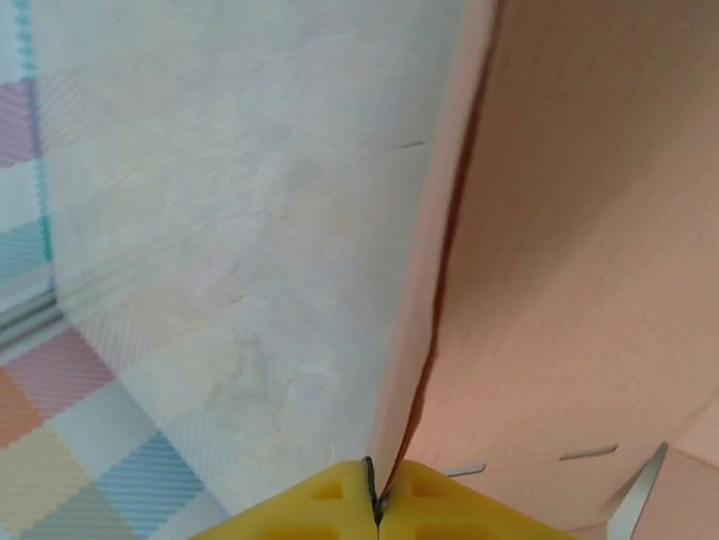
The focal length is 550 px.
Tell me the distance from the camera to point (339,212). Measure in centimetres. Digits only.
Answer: 23.9
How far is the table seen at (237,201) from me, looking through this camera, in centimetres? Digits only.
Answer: 28.8
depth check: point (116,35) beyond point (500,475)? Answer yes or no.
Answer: Yes.
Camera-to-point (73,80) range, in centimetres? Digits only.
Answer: 34.6
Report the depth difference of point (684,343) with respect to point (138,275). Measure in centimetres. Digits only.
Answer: -28.0
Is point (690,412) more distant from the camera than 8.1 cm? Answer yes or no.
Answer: Yes.
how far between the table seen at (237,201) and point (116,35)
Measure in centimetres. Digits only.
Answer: 10.8
